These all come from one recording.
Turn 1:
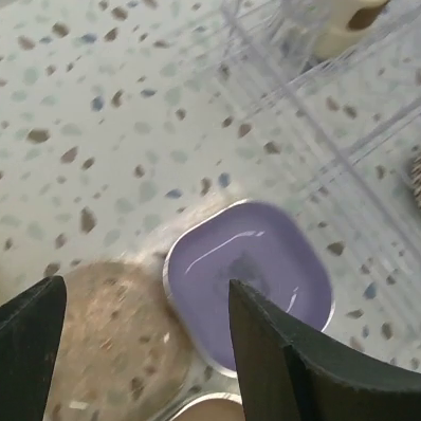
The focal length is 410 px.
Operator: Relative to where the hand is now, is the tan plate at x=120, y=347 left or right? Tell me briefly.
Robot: The tan plate at x=120, y=347? left.
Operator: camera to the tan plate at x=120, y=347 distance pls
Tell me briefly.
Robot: 38.1 cm.
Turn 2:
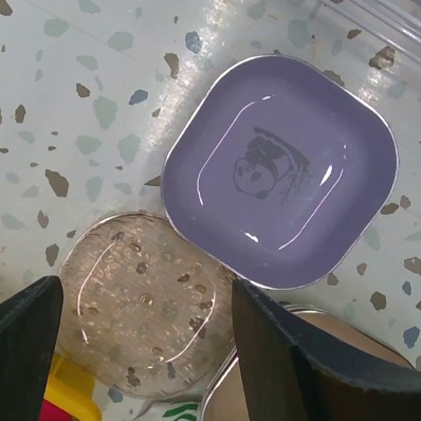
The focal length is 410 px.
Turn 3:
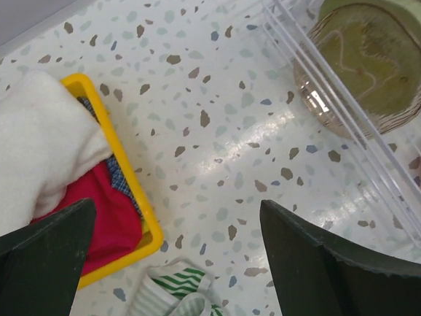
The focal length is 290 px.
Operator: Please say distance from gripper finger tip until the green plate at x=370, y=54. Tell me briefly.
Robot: About 30.1 cm.
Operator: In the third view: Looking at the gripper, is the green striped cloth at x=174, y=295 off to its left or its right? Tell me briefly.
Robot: Left, no doubt.
